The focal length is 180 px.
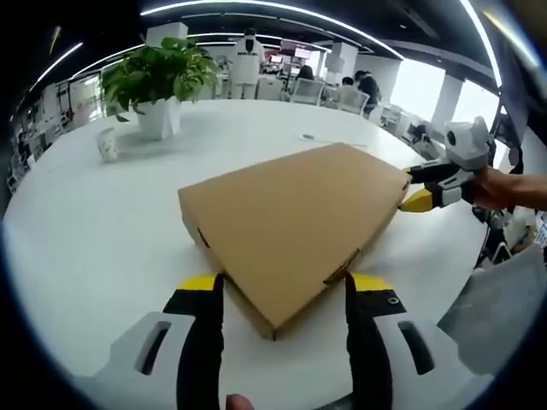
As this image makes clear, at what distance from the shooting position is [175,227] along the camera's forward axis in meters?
0.23

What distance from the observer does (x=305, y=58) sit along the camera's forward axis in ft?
8.95

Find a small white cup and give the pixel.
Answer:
(108, 143)

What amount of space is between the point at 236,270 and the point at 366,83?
343.6 cm

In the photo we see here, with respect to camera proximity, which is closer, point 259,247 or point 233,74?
point 259,247

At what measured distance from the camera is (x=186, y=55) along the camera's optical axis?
332 mm

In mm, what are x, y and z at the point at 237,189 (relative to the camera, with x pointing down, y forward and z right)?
(-8, 159, -39)

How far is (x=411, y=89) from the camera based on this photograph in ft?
11.79

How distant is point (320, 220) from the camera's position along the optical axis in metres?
0.14

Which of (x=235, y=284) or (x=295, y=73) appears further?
(x=295, y=73)

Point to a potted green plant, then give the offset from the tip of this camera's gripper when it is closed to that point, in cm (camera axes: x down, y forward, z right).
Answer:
[159,80], offset (-34.2, 17.9, -30.1)

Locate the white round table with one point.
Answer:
(94, 231)

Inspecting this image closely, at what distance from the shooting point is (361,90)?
2513mm

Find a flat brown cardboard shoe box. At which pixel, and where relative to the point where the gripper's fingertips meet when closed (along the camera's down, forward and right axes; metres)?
(291, 213), offset (-0.038, 0.017, 0.011)

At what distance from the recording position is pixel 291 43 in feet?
8.02

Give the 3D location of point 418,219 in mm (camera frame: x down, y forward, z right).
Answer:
(51, 330, 317)

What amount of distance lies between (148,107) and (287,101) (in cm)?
283.8

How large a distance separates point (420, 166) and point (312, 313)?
290 millimetres

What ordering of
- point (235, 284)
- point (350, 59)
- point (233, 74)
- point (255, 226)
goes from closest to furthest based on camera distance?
point (235, 284) → point (255, 226) → point (233, 74) → point (350, 59)

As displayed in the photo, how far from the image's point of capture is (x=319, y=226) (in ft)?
0.44

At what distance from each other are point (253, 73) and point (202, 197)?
277.7 cm
